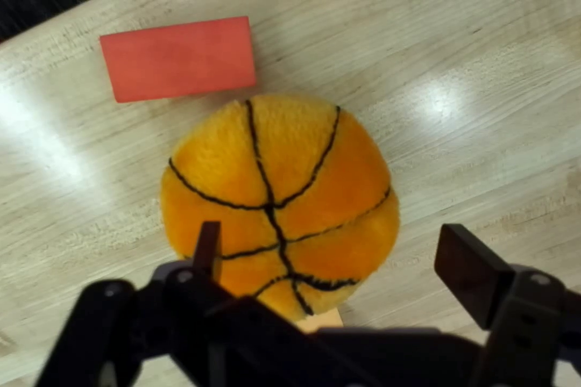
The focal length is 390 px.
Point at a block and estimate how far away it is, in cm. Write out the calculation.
Location: (174, 61)
Edges: (107, 70), (251, 50)
Apparent span = sqrt((251 - 107)**2 + (70 - 50)**2) = 145 px
Physical span ~ 8.0 cm
Depth = focal length * physical span / apparent span = 390 * 8.0 / 145 = 21.5 cm
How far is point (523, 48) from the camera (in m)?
0.268
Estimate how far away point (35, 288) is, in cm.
31.6
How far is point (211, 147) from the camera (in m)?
0.194
